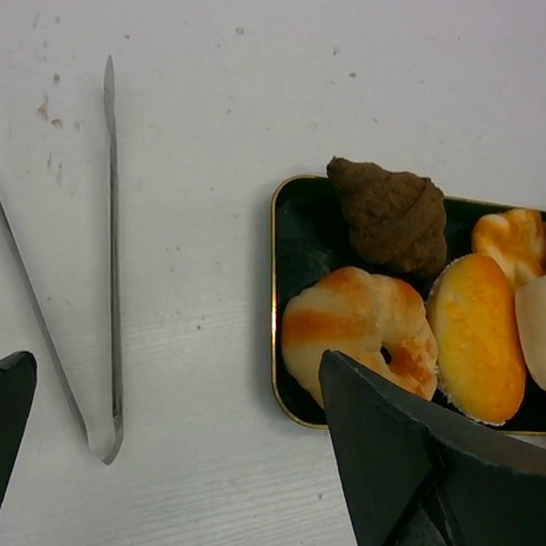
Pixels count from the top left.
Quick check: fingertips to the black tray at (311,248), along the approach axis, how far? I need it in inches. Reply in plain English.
The axial distance from the jaws to the black tray at (311,248) is 7.1 inches.
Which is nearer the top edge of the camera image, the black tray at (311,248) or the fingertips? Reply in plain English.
The black tray at (311,248) is nearer the top of the camera image than the fingertips.
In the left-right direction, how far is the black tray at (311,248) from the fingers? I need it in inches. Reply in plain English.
Taken left-right from the claw, the black tray at (311,248) is located 3.4 inches to the right.
